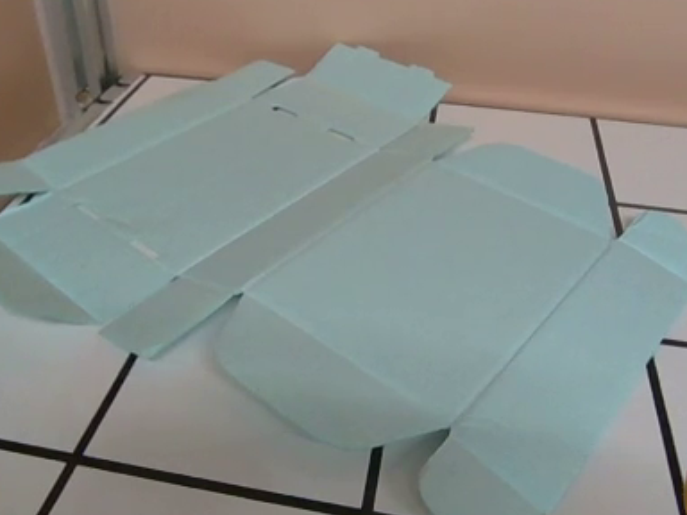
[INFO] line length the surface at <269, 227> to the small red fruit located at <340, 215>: Not found
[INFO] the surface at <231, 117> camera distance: 0.44 m
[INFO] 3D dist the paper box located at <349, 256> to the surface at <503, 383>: 0.09 m
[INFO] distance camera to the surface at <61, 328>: 0.29 m
